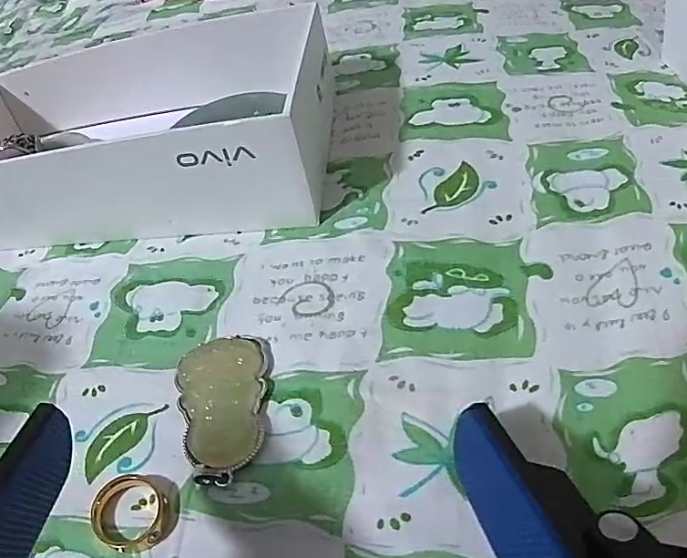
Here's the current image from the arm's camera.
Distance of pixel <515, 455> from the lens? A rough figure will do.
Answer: 9 cm
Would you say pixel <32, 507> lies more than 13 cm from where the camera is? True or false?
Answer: False
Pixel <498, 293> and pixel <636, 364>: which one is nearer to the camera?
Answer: Pixel <636, 364>
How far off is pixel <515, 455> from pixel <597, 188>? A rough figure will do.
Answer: 12 cm
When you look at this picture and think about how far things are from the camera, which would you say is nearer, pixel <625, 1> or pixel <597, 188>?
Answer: Pixel <597, 188>
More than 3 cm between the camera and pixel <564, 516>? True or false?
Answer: True
